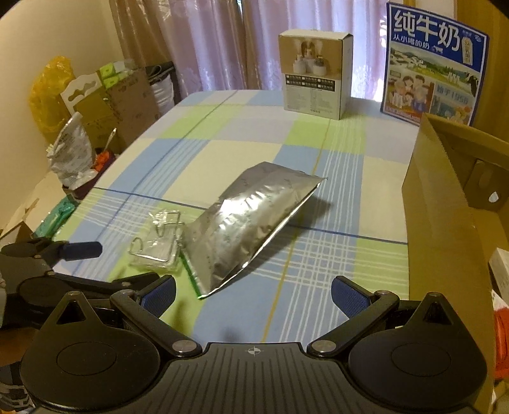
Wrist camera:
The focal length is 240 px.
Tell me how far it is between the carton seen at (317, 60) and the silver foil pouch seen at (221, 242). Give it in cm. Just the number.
38.5
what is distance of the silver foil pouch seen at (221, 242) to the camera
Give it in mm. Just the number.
246
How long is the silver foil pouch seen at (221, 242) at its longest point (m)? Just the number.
0.171
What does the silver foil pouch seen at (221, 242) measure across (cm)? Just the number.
7.7
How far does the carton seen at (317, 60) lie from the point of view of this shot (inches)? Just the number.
14.7
